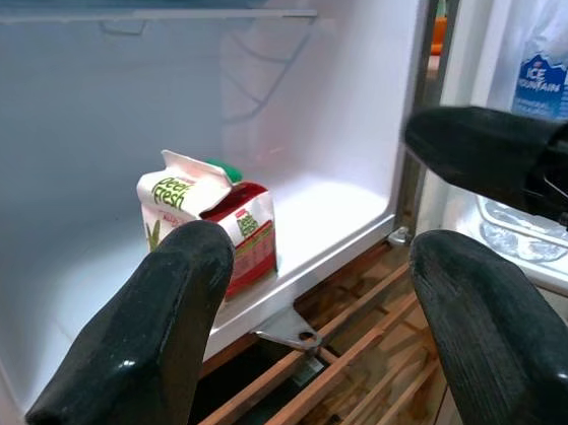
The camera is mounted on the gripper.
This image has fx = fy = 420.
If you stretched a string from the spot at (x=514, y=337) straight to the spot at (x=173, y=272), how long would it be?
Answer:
5.6 centimetres
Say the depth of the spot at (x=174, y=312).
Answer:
6.5 centimetres
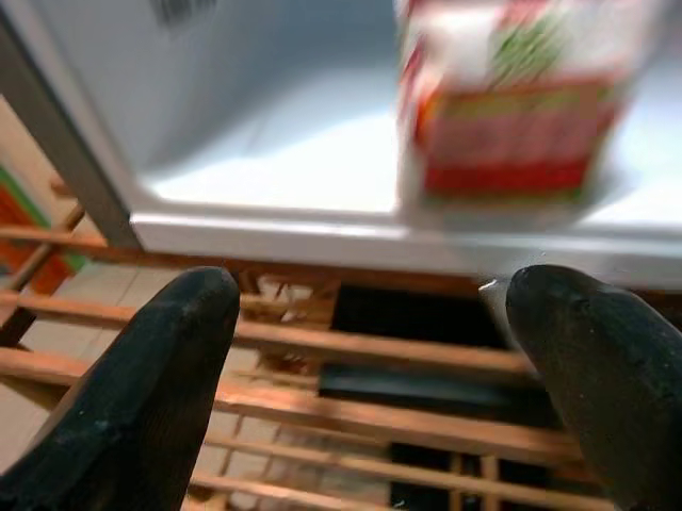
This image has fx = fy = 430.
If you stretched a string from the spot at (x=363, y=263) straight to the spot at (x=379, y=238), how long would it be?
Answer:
1.7 centimetres
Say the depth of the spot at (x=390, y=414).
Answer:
18.0 centimetres
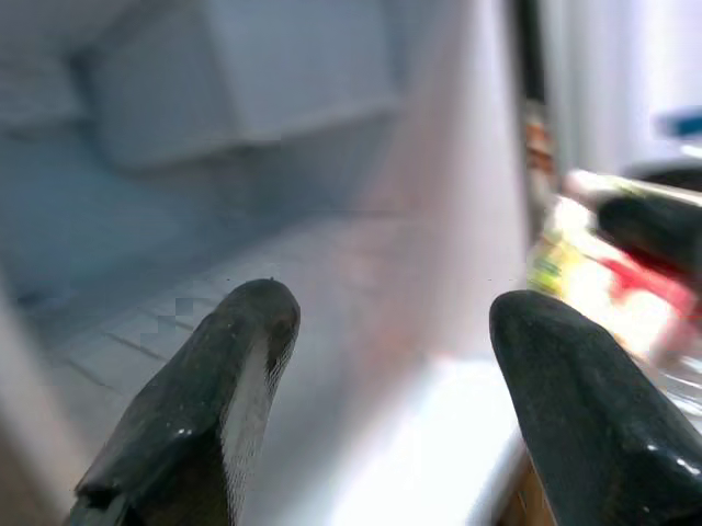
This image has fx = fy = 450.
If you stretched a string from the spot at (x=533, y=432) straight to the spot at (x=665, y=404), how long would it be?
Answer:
2.7 centimetres
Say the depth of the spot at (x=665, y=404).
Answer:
6.0 centimetres
